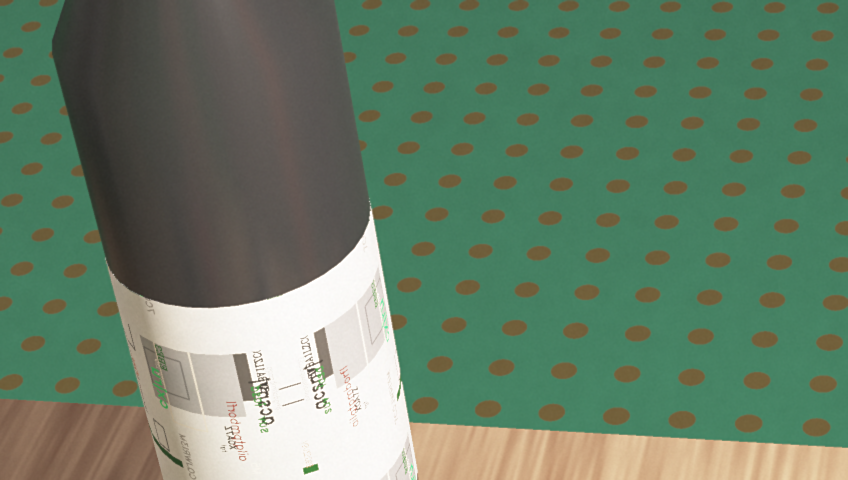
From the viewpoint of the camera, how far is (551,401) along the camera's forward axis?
192.4 cm

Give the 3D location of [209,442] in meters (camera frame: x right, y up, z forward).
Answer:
(-0.070, -0.066, 0.756)

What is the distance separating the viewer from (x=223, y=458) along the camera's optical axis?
75.8 centimetres

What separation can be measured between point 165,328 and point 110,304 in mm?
1401

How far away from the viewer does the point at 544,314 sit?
6.630 feet

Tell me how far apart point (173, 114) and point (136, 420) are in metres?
0.275

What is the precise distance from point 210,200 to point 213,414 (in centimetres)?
8.6

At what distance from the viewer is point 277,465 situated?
757 millimetres

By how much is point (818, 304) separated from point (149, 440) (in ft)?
3.795

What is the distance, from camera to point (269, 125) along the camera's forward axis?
2.255 ft

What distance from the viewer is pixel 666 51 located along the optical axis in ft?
7.693

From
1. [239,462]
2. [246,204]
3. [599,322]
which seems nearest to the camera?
[246,204]

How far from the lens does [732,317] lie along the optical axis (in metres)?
1.983

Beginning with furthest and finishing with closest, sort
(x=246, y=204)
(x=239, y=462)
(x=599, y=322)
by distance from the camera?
1. (x=599, y=322)
2. (x=239, y=462)
3. (x=246, y=204)

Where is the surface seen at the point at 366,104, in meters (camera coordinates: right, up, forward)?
(-0.058, 0.137, 2.338)

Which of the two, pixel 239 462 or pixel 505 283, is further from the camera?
pixel 505 283

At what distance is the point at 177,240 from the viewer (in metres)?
0.706

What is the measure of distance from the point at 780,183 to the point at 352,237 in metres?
1.445

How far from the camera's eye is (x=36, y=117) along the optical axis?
2401 millimetres

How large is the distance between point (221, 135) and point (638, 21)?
175.1cm

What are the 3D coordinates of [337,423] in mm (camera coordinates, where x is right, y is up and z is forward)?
(-28, -60, 757)

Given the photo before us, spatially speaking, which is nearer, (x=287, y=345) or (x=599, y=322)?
(x=287, y=345)
